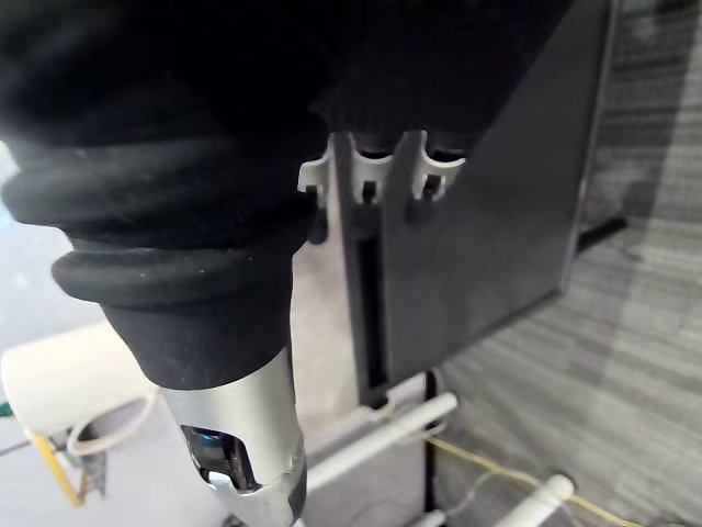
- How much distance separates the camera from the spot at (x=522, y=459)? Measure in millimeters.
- 979 millimeters
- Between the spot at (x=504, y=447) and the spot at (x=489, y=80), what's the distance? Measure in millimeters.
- 1220 millimeters
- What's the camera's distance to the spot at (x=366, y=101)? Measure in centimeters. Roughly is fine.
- 7 centimeters
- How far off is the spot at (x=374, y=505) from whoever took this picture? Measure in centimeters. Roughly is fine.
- 123 centimeters
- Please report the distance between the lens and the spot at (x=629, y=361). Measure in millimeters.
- 659 millimeters
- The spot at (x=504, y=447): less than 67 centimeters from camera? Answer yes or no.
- no
